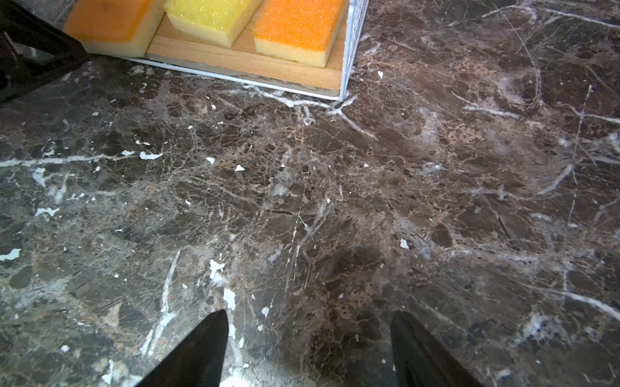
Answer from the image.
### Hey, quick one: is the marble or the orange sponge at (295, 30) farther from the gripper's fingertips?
The orange sponge

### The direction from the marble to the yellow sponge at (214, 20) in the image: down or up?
Up

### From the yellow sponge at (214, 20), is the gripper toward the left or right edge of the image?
Right

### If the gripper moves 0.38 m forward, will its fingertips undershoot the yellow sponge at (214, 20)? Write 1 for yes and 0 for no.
0

